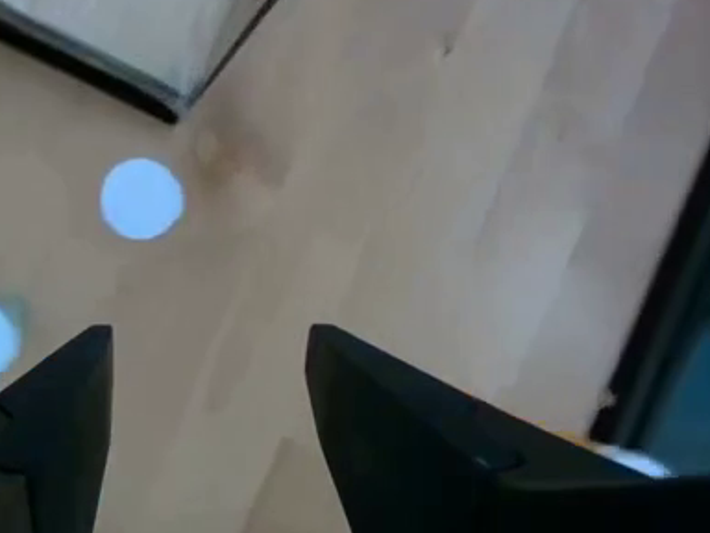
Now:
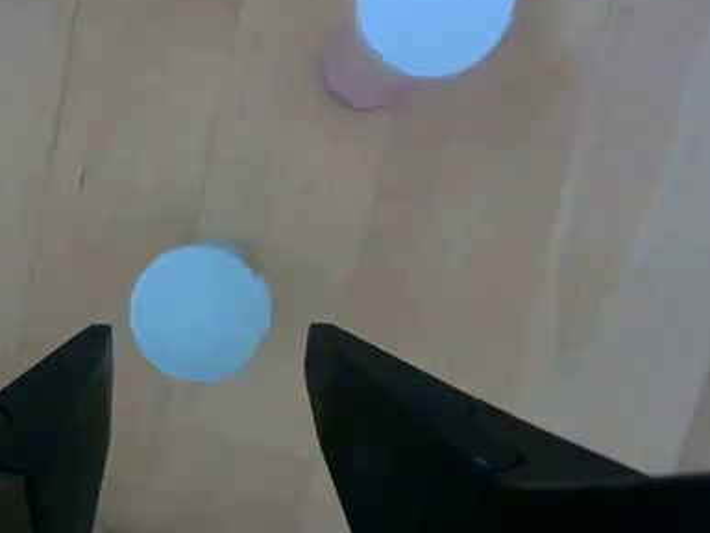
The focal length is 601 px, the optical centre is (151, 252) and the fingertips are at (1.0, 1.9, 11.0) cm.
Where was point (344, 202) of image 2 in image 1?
[97, 292]
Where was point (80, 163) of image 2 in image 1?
out of view
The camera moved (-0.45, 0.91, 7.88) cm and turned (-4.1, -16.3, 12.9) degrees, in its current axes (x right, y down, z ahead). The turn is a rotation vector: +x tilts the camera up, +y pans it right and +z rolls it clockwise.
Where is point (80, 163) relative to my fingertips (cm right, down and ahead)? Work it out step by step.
Match in image 1: out of view, so can't triangulate
Estimated depth: about 17.8 cm
Right of the camera = (x - centre x) * depth / focal length = (80 - 151) * 17.8 / 601 = -2.1 cm
Down from the camera = (y - centre y) * depth / focal length = (163 - 252) * 17.8 / 601 = -2.6 cm
From the fingertips = (right, down, depth) - fingertips = (-2.1, -2.6, 17.8) - (1.0, 1.9, 11.0) = (-3.1, -4.5, 6.8) cm
Is that point where the fingertips would close? no
